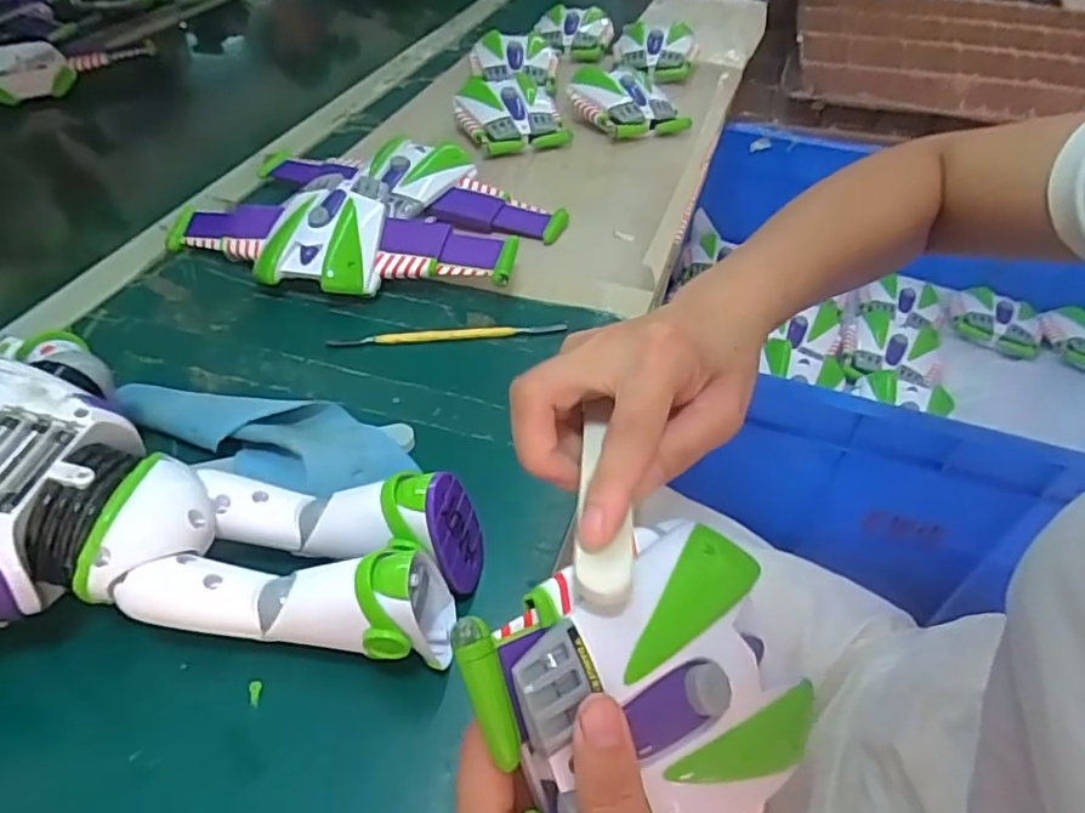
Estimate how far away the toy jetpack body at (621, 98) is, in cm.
74.4
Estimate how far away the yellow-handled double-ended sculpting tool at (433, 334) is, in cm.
49.6
